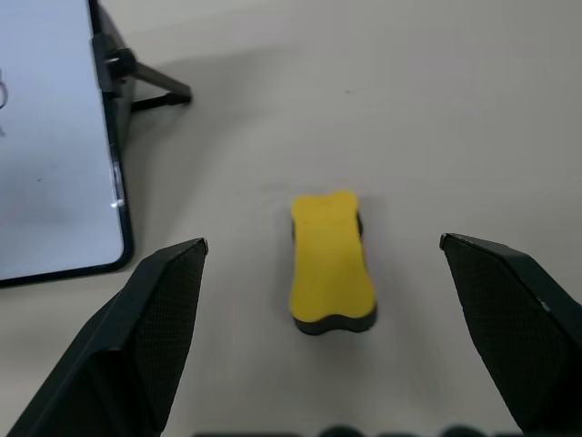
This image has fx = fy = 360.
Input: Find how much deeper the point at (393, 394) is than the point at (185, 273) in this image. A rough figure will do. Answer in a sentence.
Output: Relative to the camera, the point at (393, 394) is deeper than the point at (185, 273) by 2 in.
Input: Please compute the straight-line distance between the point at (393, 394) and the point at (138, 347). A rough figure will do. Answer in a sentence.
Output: The actual distance between the point at (393, 394) and the point at (138, 347) is close to 5 in.
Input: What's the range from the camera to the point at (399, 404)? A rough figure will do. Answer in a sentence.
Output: Along the camera's viewing axis, the point at (399, 404) is 6 in out.
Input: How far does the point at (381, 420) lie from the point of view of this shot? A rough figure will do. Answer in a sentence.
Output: The camera is separated from the point at (381, 420) by 5 in.
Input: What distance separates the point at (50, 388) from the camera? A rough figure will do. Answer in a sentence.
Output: The distance from the camera to the point at (50, 388) comes out to 2 in.
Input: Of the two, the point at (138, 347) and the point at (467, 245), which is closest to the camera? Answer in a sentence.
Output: Of the point at (138, 347) and the point at (467, 245), the one in front from the camera's view is the point at (138, 347).
